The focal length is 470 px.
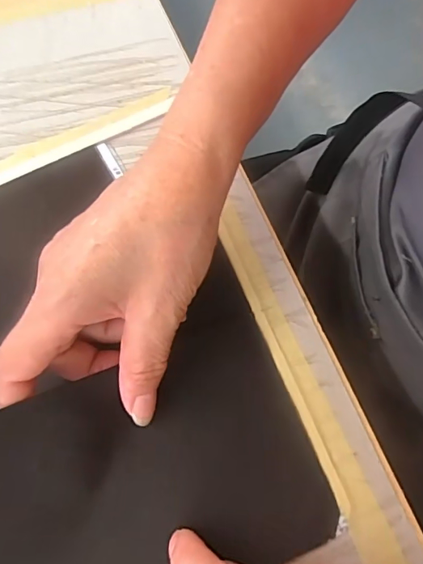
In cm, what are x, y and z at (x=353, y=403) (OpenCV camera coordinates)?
(7.3, 6.1, 25.3)

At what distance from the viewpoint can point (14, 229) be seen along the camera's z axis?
28.8 centimetres

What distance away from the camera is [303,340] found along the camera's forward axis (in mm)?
262

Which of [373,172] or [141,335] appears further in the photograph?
[373,172]

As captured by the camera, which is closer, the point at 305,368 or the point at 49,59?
the point at 305,368

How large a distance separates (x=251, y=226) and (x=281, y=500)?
147 mm

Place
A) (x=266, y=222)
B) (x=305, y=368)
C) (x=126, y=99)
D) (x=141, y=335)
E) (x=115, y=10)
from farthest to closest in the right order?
(x=115, y=10)
(x=126, y=99)
(x=266, y=222)
(x=305, y=368)
(x=141, y=335)

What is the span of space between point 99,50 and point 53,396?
0.853 feet

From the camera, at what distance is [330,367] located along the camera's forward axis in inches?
10.15

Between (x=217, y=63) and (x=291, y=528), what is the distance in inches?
8.69

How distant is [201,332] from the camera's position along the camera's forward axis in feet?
0.856

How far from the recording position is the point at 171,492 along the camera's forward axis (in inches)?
9.31

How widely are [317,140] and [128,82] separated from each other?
252mm

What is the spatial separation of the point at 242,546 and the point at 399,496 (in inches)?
3.08

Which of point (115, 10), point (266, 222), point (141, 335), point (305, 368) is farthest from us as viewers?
point (115, 10)

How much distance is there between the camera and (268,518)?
0.233 m

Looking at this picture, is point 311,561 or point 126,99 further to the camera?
point 126,99

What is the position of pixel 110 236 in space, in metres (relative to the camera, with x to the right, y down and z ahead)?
(-0.043, -0.020, 0.195)

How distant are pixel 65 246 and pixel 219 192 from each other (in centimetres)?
7.2

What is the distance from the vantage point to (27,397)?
215 mm

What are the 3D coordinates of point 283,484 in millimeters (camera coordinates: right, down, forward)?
(34, 95, 239)

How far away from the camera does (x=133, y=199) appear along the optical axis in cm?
19.6

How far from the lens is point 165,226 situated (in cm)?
19.5
